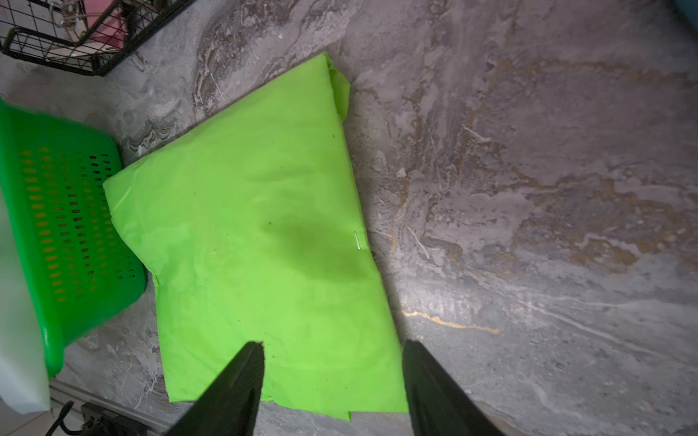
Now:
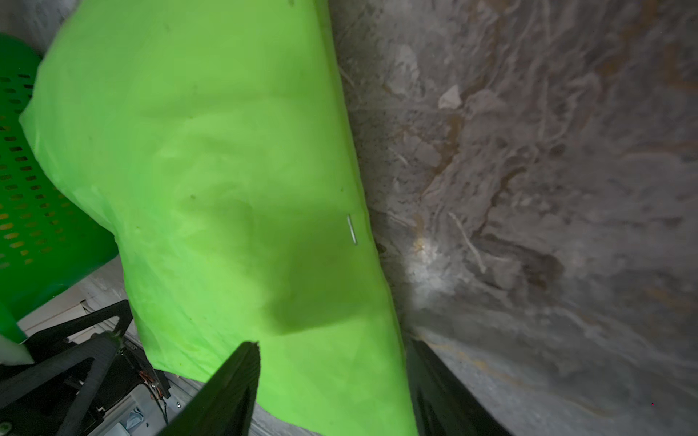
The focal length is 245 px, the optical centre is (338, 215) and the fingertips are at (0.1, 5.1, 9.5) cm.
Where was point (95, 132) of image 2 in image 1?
[203, 187]
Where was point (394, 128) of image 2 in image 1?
[376, 186]
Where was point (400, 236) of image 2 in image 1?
[383, 244]
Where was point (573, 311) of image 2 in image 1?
[471, 271]
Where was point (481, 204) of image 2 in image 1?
[421, 221]
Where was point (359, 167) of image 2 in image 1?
[361, 205]
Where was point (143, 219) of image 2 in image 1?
[221, 243]
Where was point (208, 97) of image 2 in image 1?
[288, 171]
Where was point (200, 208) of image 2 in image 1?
[273, 229]
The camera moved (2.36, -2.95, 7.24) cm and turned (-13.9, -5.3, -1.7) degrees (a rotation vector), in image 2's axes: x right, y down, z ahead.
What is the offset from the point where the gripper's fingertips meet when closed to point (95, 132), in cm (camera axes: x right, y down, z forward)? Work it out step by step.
In image 1: (203, 187)
Lens distortion: small
Corrected for the turn = (203, 187) rotated by (13.9, 5.3, 1.7) degrees = (226, 123)
Disparity in x = 226 - 95 = 131 px
Pixels from centre = 226 - 338 = -112 px
Depth = (focal length * move right - pixels from centre * move ahead) / disparity = (245 * 2.36 - (-112) * 7.24) / 131 = (578.2 - (-810.88)) / 131 = 1389.08 / 131 = 10.6 cm
Right of the camera ≈ -10.6 cm
Down from the camera ≈ -3.4 cm
Offset = (right, down, depth) - fingertips = (-10.6, -3.4, 10.6) - (0.1, 5.1, 9.5) = (-10.7, -8.5, 1.1) cm
Between the fingers? no
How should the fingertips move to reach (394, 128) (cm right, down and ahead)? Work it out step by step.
In image 1: (376, 186)
Lens distortion: small
Corrected for the turn = (376, 186) rotated by (13.9, 5.3, 1.7) degrees = (405, 123)
Disparity in x = 405 - 394 = 11 px
Pixels from centre = 405 - 338 = 67 px
Depth = (focal length * move right - pixels from centre * move ahead) / disparity = (245 * 2.36 - 67 * 7.24) / 11 = (578.2 - 485.08) / 11 = 93.12 / 11 = 8.5 cm
Right of the camera ≈ 1.9 cm
Down from the camera ≈ -2.8 cm
Offset = (right, down, depth) - fingertips = (1.9, -2.8, 8.5) - (0.1, 5.1, 9.5) = (1.8, -7.9, -1.0) cm
Between the fingers? no
